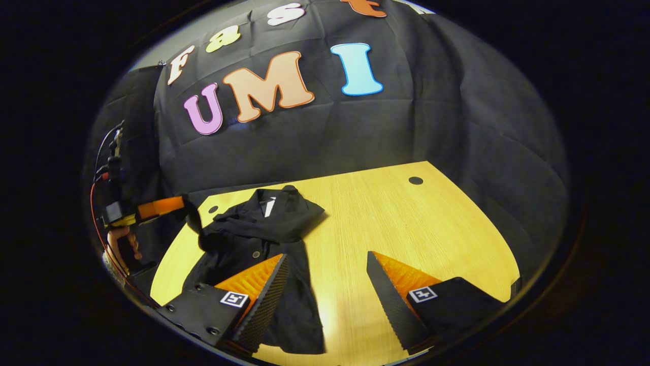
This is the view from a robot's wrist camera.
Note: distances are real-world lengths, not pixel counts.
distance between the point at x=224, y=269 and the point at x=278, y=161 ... 56.0 cm
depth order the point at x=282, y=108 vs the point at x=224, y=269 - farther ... the point at x=282, y=108
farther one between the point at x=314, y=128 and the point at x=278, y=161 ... the point at x=278, y=161
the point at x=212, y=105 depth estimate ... 54.9 cm
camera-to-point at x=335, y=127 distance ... 60.8 cm
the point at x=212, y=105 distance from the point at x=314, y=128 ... 53.3 cm
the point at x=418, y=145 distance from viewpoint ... 59.2 cm
